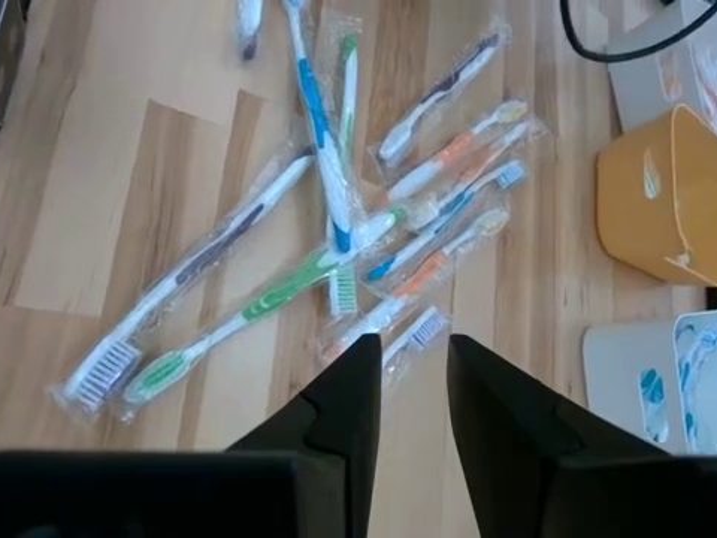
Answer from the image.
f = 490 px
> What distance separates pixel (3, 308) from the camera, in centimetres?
Around 19.7 cm
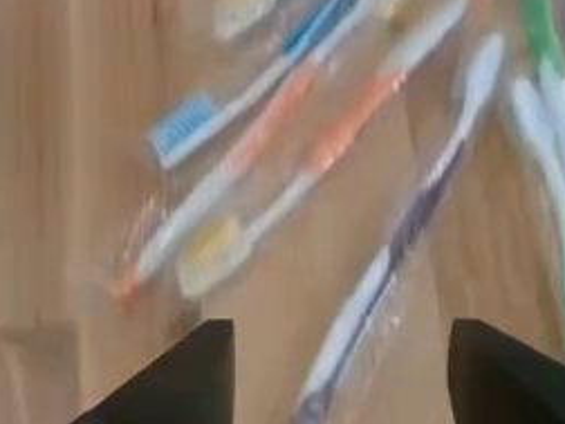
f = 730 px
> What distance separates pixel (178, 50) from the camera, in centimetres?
Around 29.1 cm
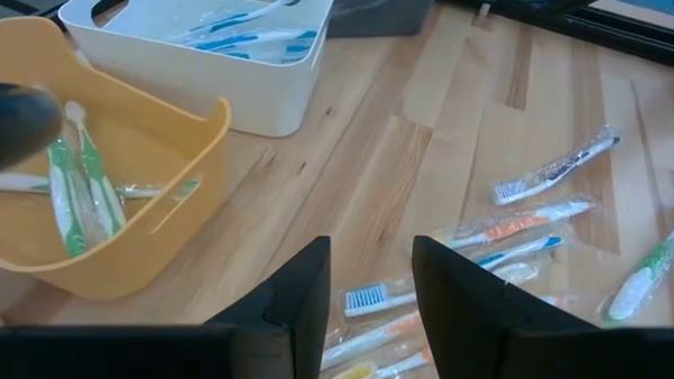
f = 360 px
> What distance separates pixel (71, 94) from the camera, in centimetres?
Around 29.8 cm
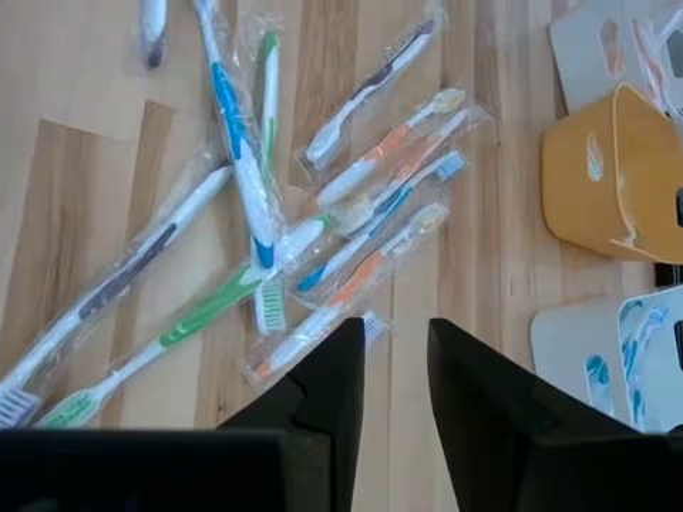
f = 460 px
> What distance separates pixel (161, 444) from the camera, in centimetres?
Around 3.6 cm
